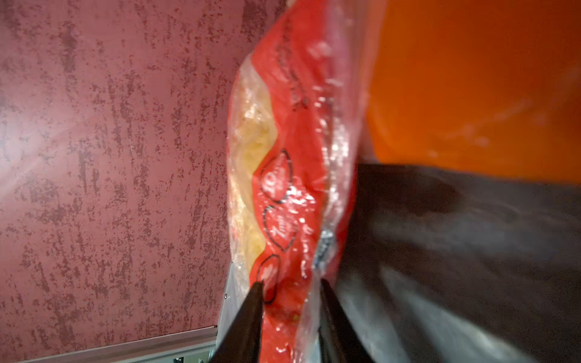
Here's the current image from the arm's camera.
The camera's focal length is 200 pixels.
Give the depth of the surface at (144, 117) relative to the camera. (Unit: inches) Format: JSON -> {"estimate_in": 10.9}
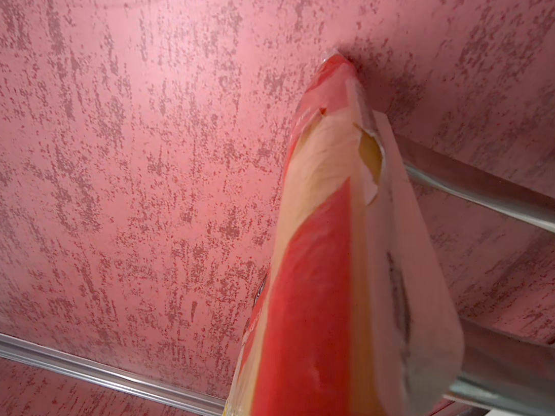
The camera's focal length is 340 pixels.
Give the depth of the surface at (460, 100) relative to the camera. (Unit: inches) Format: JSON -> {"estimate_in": 10.5}
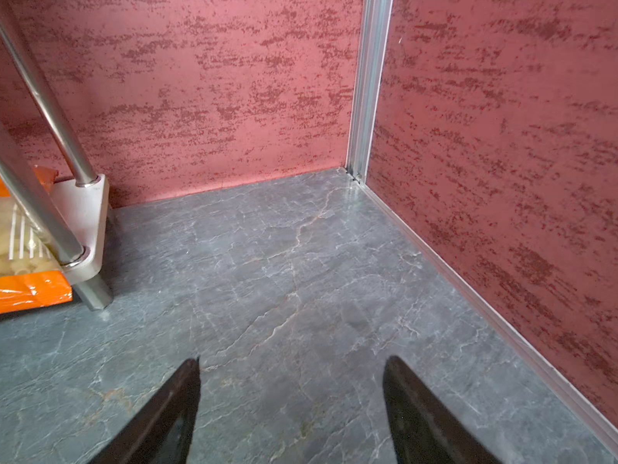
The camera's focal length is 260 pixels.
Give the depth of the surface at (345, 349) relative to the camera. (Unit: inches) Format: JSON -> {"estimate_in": 9.9}
